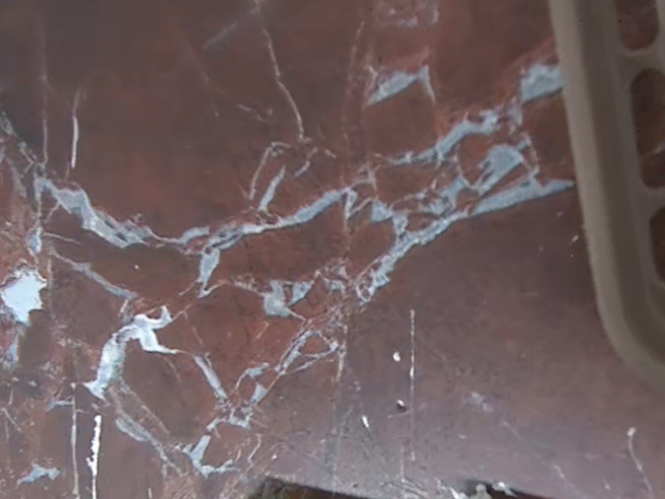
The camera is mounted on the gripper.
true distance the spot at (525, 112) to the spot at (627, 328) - 5 centimeters
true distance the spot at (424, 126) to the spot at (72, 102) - 11 centimeters
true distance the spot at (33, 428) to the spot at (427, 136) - 16 centimeters
